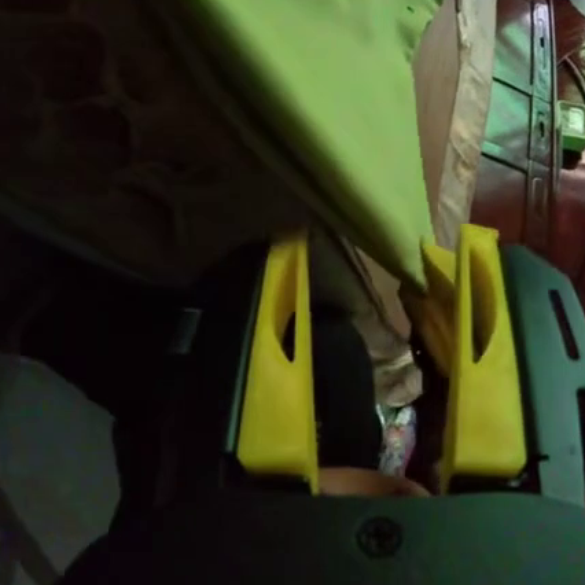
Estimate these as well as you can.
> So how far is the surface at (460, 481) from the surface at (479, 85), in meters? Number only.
1.411
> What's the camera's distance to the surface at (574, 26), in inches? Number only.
55.5
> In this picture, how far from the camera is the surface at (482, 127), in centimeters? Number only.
111.3
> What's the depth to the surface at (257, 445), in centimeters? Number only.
7.0
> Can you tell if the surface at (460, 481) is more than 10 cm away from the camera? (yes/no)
No.
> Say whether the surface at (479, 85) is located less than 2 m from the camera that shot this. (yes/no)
Yes.
